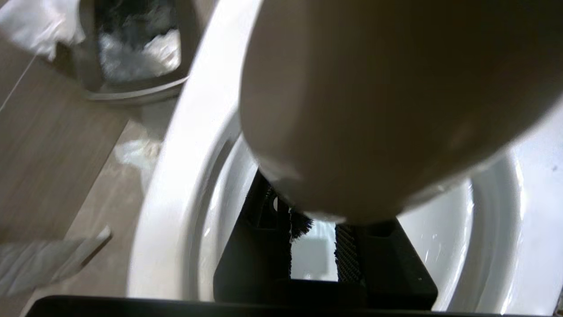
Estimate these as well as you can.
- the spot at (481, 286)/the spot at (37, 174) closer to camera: The spot at (481, 286).
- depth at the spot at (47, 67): 18.2 inches.
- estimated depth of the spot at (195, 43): 16.2 inches.
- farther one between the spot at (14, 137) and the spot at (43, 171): The spot at (43, 171).
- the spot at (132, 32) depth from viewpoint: 19.3 inches.
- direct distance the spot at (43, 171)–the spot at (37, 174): 0.5 inches.
